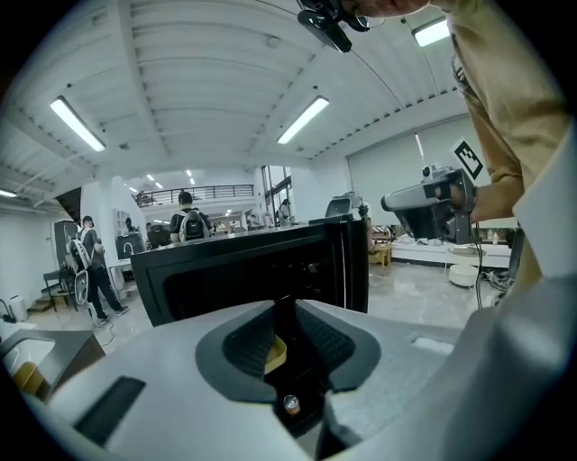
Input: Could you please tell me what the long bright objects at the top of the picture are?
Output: Ceiling lights
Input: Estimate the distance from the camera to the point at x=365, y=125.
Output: That's 2.34 meters.
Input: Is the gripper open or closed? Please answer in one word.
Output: Open
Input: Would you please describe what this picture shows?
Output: A wide-angle view from a gripper shows its dark jaws in front of a black box-like object in a bright white room, with a person holding a device on the right and other people wearing equipment on their backs in the background.
